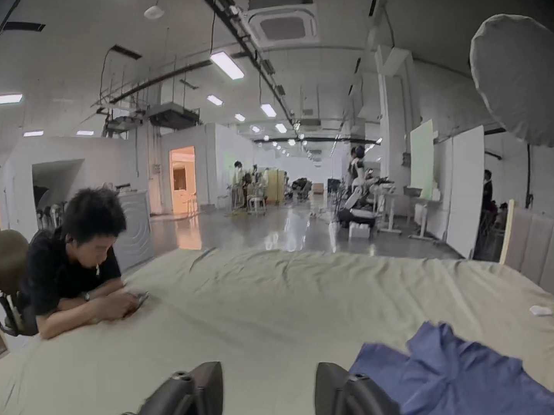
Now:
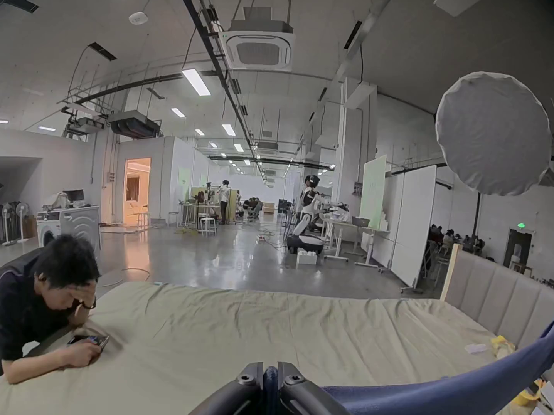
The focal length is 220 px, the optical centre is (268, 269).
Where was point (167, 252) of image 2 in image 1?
[218, 234]
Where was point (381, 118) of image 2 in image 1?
[421, 85]
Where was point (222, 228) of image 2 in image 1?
[272, 208]
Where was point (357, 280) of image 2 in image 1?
[413, 252]
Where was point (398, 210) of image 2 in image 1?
[450, 178]
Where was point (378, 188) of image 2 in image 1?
[427, 157]
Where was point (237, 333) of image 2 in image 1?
[285, 285]
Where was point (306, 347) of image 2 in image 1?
[361, 298]
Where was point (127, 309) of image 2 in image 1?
[171, 269]
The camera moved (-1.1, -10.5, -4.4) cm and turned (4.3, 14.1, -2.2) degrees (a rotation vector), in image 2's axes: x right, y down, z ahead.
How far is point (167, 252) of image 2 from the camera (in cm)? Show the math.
In image 1: (218, 234)
Lens distortion: too large to triangulate
Estimated depth ≈ 260.5 cm
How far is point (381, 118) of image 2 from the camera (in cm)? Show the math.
In image 1: (421, 85)
Lens distortion: too large to triangulate
Estimated depth ≈ 479.9 cm
